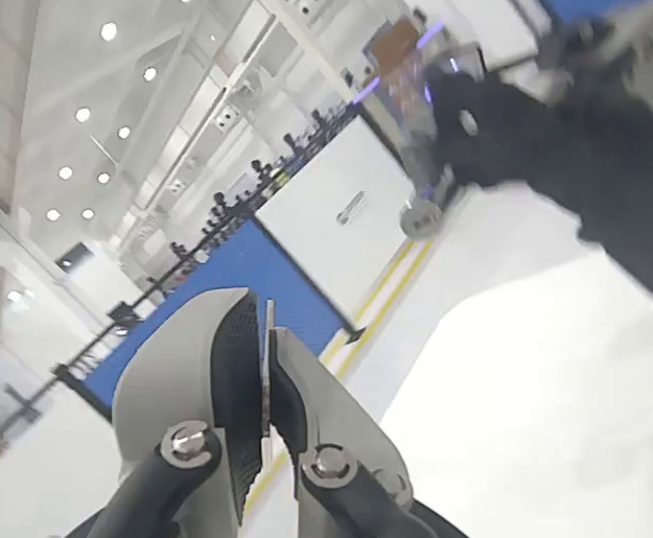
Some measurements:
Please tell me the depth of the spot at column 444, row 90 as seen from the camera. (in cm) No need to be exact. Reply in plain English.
The spot at column 444, row 90 is at a depth of 19 centimeters.
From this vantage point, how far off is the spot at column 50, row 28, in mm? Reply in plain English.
The range from the camera to the spot at column 50, row 28 is 3794 millimeters.
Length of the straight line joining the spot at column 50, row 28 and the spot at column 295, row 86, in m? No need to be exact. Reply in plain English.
The distance of the spot at column 50, row 28 from the spot at column 295, row 86 is about 2.14 meters.
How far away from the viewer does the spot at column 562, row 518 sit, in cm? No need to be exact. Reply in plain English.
From the lens, the spot at column 562, row 518 is about 37 centimeters away.
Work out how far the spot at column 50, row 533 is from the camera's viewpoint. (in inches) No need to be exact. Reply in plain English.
Seen from the camera, the spot at column 50, row 533 lies at a depth of 64 inches.
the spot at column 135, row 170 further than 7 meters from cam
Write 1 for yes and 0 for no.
0
